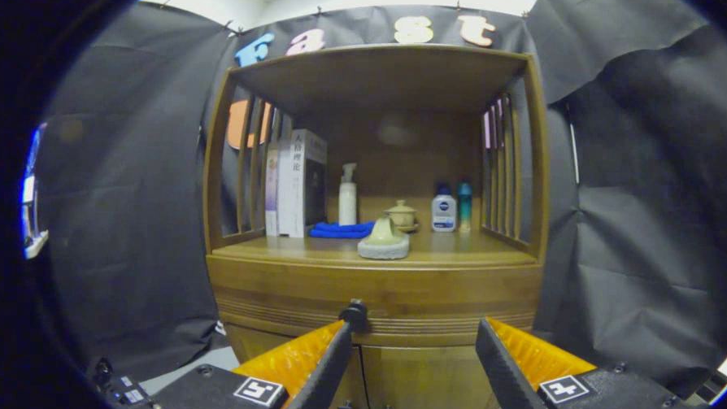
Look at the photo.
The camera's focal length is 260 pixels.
(1) What's the camera depth reading for the small teacup near (402, 215)?
Solution: Looking through the camera, the small teacup near (402, 215) is about 617 mm away.
(2) how far away is the spot at pixel (254, 250) from the camera in this shot
Solution: The z-distance from the camera to the spot at pixel (254, 250) is 430 mm.
(3) Which is the far one, the white-and-blue bottle near (444, 211) or the small dark knob near (354, 313)?
Solution: From the camera's viewpoint, the farther of the white-and-blue bottle near (444, 211) and the small dark knob near (354, 313) is the white-and-blue bottle.
(4) Determine whether the white pump bottle near (346, 195) or the spot at pixel (215, 255) is closer to the camera.
Solution: Out of the white pump bottle near (346, 195) and the spot at pixel (215, 255), closest to the camera is the spot at pixel (215, 255).
(5) Give me the range from the camera to the countertop near (447, 250).
Solution: From the lens, the countertop near (447, 250) is about 419 mm away.
(6) Give the depth of the wooden cabinet near (374, 283) relative to the camera.
Solution: The wooden cabinet near (374, 283) appears at a camera distance of 346 mm.
(7) what depth is the blue cloth near (340, 231) at
Solution: The depth of the blue cloth near (340, 231) is 572 mm.
(8) What's the distance from my viewpoint to the spot at pixel (591, 97)?
Solution: The spot at pixel (591, 97) has a depth from the camera of 622 mm.
